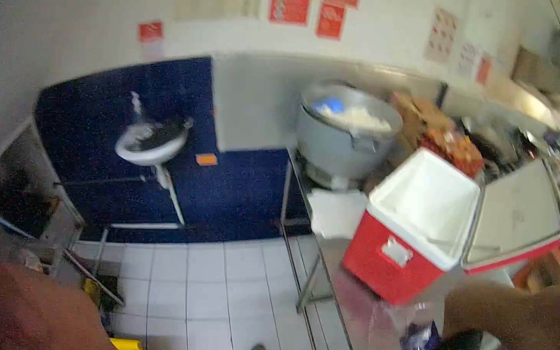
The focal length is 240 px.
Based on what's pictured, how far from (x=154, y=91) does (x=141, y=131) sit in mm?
235

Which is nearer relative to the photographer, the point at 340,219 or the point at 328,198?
the point at 340,219

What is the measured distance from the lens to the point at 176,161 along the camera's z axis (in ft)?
4.76

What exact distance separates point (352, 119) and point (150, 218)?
64.12 inches

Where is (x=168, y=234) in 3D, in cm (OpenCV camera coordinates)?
(-95.5, 50.5, 181.0)

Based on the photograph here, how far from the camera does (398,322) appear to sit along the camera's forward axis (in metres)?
0.63

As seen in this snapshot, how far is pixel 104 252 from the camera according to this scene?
1.50m

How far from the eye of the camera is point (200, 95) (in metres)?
1.20

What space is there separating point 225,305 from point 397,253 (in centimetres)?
131.8

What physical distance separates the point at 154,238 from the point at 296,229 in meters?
1.22

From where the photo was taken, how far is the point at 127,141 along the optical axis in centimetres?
112.9

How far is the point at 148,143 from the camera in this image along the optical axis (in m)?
1.16

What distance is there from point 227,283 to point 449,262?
1.48m

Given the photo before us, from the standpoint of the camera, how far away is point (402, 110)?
112.0cm

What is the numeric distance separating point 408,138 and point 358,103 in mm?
332

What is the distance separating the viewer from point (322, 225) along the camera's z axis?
94.9cm

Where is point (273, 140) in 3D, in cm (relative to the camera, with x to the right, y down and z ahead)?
(-4.3, -21.1, 145.8)

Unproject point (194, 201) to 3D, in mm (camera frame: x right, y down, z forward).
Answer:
(-639, 200, 1670)

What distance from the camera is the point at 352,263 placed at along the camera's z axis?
77.2 cm
